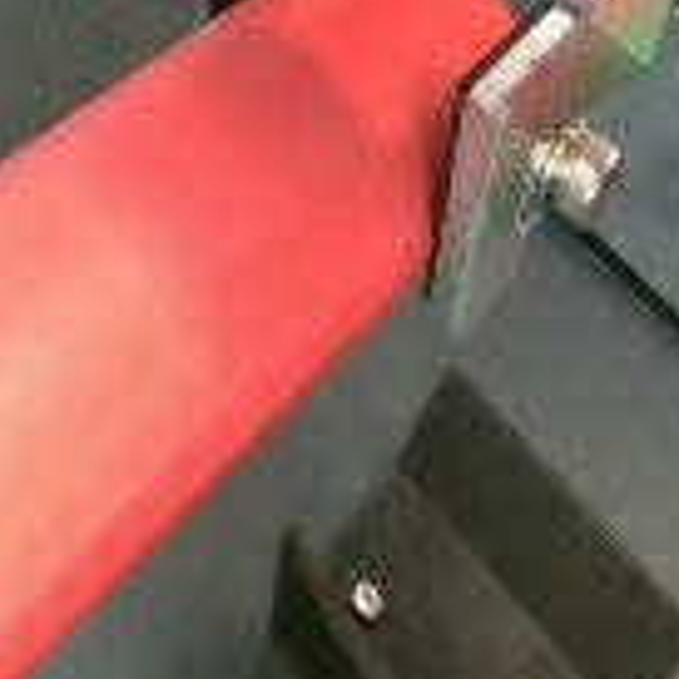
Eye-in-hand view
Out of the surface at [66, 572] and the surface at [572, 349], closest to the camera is the surface at [66, 572].
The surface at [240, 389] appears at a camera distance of 12.0 cm.
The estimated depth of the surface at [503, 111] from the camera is 11.5 cm.
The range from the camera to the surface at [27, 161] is 12.1 cm.
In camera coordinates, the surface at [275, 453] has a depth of 34.0 cm.
